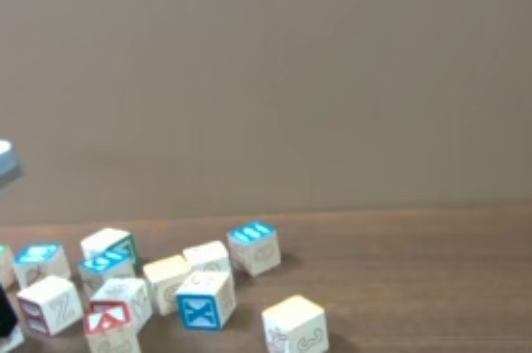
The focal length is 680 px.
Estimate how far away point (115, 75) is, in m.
0.60
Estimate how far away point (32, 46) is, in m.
0.60
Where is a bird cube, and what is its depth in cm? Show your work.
Location: (48, 300)
Opposite edges: (38, 281), (63, 329)
Span in pixels = √((63 - 38)² + (329 - 281)²) = 54 px
Physical span ≈ 3.8 cm
Distance = focal length · physical span / span in pixels = 680 · 3.8 / 54 = 47.9 cm
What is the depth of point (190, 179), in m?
0.65
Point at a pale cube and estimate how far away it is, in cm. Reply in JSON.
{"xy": [165, 273], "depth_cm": 48.6}
